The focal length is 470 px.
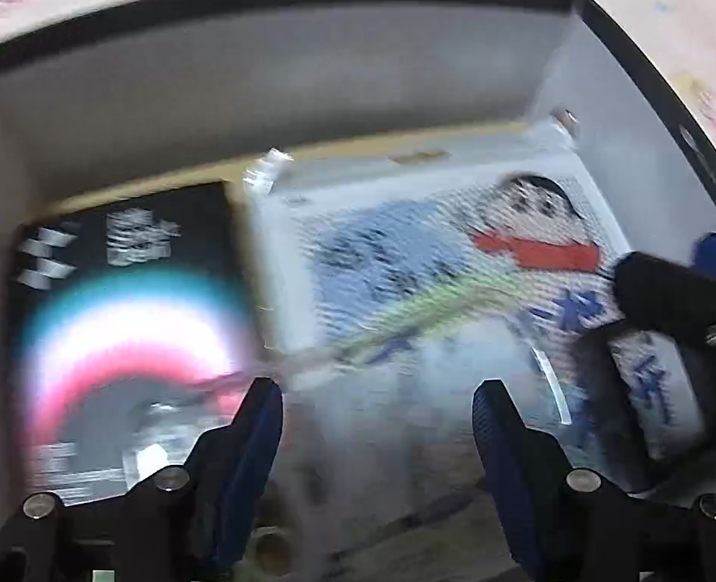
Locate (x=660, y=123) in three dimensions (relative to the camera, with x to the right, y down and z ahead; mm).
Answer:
(137, -75, 170)

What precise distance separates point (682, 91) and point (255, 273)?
14.79 inches

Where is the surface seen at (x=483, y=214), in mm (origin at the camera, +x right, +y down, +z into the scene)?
(54, -33, 196)

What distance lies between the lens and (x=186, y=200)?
0.18m

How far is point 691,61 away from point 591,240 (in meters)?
0.30

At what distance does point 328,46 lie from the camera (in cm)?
19.1

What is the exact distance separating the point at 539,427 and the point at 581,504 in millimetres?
100

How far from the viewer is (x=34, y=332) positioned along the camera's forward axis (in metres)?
0.15

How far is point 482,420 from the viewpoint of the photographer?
0.11 metres

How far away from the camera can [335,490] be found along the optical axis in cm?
14.8

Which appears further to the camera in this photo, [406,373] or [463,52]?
[463,52]

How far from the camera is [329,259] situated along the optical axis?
18.3 centimetres

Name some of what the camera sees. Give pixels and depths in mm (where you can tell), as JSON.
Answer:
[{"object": "clear phone case", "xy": [377, 399]}, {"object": "cartoon bead-art sheet", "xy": [453, 262], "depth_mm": 187}]

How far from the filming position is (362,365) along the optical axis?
16.8cm

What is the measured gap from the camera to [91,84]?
0.545 ft

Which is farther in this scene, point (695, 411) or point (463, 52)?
point (463, 52)

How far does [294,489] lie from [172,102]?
0.562 feet

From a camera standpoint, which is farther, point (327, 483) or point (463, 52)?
point (463, 52)
